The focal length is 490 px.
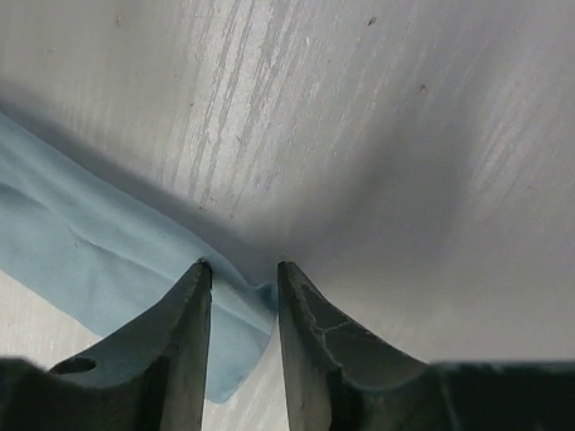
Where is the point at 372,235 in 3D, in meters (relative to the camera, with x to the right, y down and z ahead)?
(0.024, 0.006, 0.141)

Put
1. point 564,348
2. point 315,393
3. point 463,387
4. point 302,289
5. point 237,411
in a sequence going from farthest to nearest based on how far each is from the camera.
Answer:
point 237,411
point 564,348
point 302,289
point 315,393
point 463,387

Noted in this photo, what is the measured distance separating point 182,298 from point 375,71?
7.3cm

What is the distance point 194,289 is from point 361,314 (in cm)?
5.8

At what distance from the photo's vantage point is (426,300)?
0.472 feet

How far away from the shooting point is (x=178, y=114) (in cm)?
14.2

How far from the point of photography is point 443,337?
5.78 inches

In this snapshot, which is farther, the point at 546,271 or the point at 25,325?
the point at 25,325

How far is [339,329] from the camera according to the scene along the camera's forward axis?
9.4 centimetres

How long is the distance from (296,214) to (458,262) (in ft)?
0.152

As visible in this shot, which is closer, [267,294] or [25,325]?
[267,294]

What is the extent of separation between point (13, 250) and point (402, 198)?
0.462 feet

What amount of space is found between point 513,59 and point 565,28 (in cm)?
1.2

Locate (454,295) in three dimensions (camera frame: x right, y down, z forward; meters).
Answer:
(0.047, 0.022, 0.142)

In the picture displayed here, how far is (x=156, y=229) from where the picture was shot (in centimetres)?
15.7

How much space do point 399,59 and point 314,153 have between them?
0.105 feet

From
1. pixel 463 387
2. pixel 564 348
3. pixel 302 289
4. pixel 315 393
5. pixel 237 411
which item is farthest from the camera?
pixel 237 411

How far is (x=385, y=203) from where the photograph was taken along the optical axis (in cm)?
13.7

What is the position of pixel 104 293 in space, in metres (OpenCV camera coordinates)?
(-0.066, 0.028, 0.172)

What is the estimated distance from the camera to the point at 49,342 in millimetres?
189

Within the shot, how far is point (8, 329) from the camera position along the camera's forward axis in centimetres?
19.3

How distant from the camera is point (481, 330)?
143 millimetres
